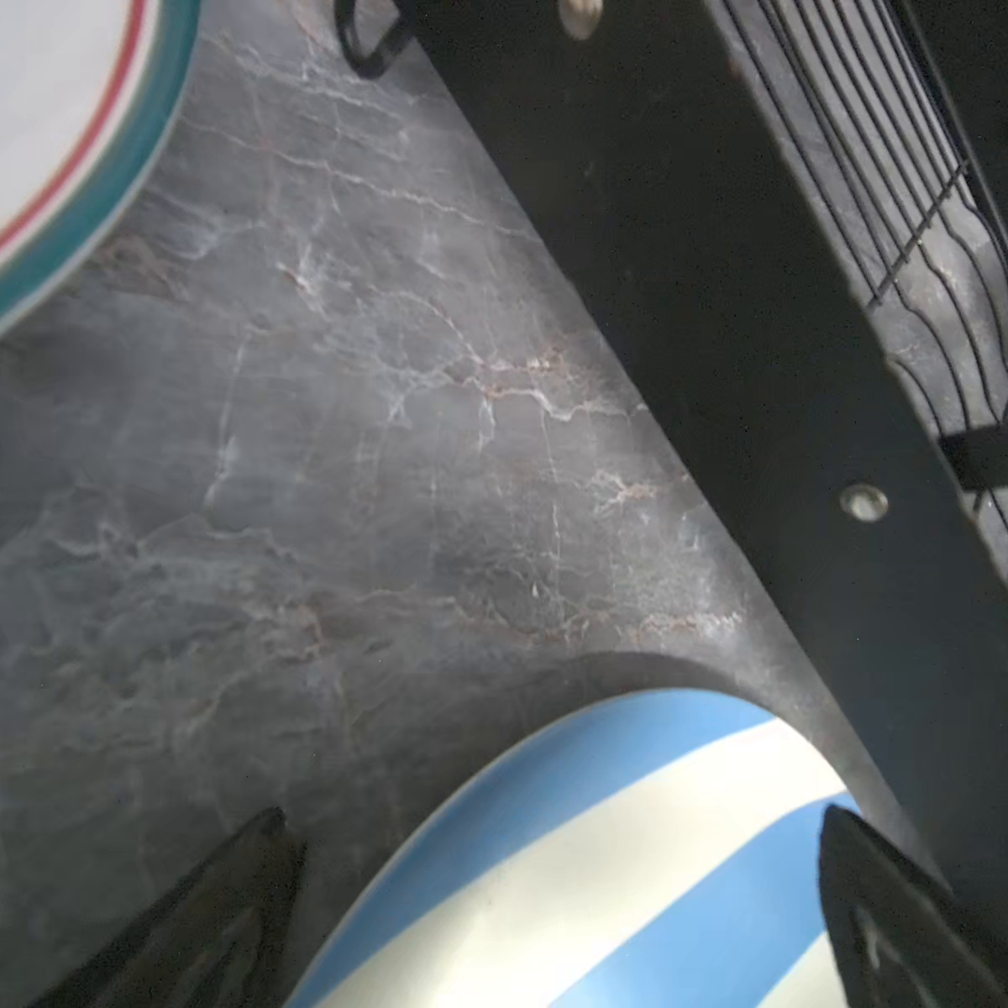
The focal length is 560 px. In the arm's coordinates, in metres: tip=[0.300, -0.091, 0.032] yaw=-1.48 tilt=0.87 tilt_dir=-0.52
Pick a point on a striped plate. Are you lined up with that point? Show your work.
Striped plate: pixel (611, 873)
Where the gripper would land if lowered vertically: (486, 805)
Gap right in the picture ≈ 0.032 m
Gap up in the picture ≈ -0.018 m
Picture right, in the arm's axes = (cos(yaw), sin(yaw)) = (cos(-1.48), sin(-1.48)) = (0.091, -0.996)
Picture up, in the arm's axes = (-sin(yaw), cos(yaw)) = (0.996, 0.091)
Move = gap right · picture right + gap up · picture up = 0.032 · (0.091, -0.996) + (-0.018) · (0.996, 0.091) = (-0.015, -0.034) m
Goal = tip + move = (0.300, -0.091) + (-0.015, -0.034) = (0.285, -0.125) m
Length of the move = √((-0.015)² + (-0.034)²) = 0.037 m
Lined up (within 0.02 m)? 0.037 ≥ 0.02, so no
